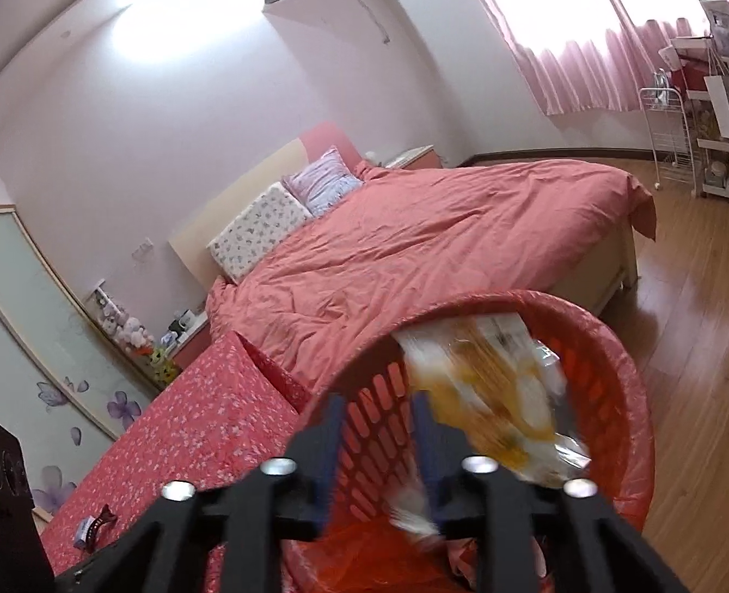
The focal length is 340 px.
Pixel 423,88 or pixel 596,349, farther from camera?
Pixel 423,88.
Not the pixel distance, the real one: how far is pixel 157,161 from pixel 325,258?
About 5.0 feet.
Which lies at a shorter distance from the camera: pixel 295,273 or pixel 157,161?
Pixel 295,273.
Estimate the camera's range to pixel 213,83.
About 6.0 feet.
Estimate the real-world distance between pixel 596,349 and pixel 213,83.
About 8.5 feet.
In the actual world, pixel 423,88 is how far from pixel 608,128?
About 5.1 feet.
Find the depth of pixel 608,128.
About 4.9 feet.
